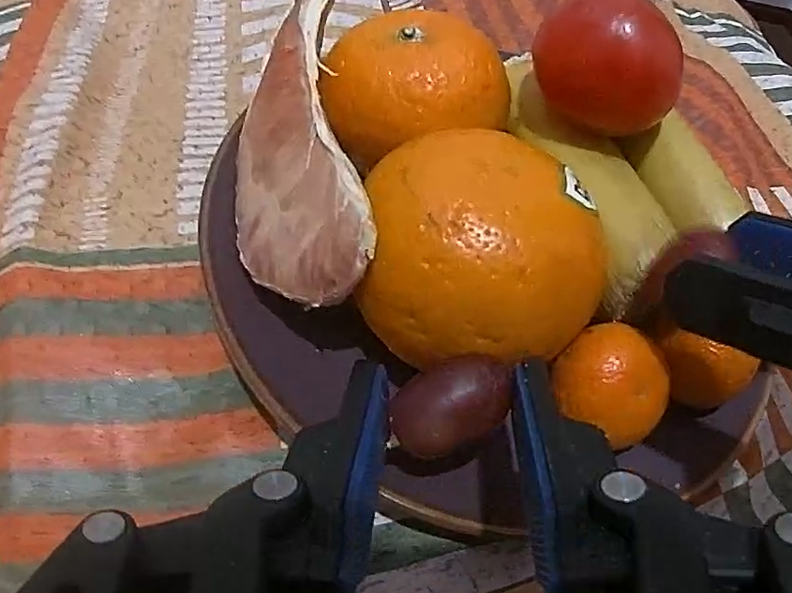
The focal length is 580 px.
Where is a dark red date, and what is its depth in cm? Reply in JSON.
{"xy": [449, 405], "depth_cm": 11.1}
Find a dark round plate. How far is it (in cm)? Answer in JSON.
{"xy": [266, 348], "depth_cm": 13.5}
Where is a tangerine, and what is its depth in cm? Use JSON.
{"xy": [413, 87], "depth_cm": 16.5}
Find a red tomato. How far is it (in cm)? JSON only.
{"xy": [606, 59], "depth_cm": 16.3}
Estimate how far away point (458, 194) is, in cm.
12.7
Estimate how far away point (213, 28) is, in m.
0.246
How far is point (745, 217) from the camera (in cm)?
14.6
